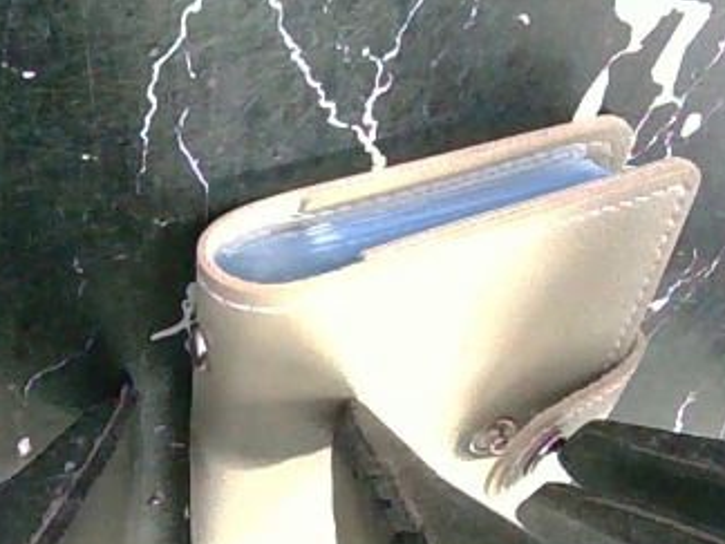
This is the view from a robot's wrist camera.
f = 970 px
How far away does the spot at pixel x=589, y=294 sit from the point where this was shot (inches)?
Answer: The spot at pixel x=589, y=294 sits about 6.1 in away.
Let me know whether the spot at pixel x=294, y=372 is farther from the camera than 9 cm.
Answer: Yep.
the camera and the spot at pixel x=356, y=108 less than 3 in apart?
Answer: Nope.
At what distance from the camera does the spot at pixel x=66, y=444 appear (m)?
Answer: It's 0.114 m away.
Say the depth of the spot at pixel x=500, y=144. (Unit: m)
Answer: 0.145 m.
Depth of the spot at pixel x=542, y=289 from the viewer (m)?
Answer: 0.147 m or so.
